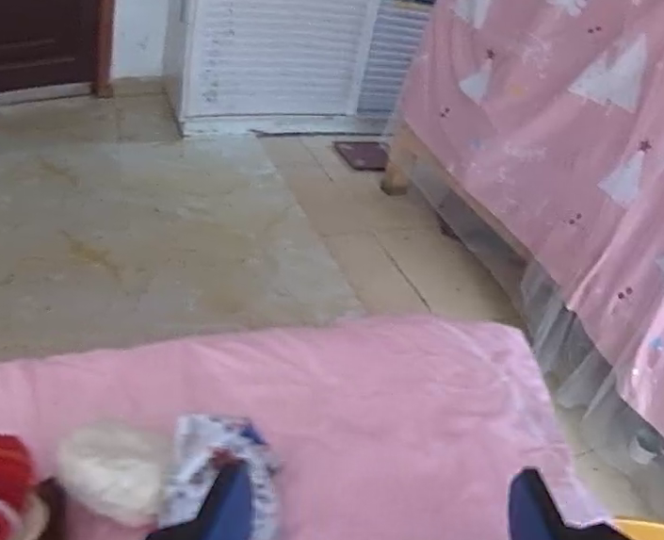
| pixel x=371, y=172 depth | 7.6 feet |
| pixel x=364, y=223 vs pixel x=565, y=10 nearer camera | Pixel x=565, y=10 |
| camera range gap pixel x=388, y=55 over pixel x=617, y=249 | 4.0 feet |
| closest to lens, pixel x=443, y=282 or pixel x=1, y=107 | Pixel x=443, y=282 |
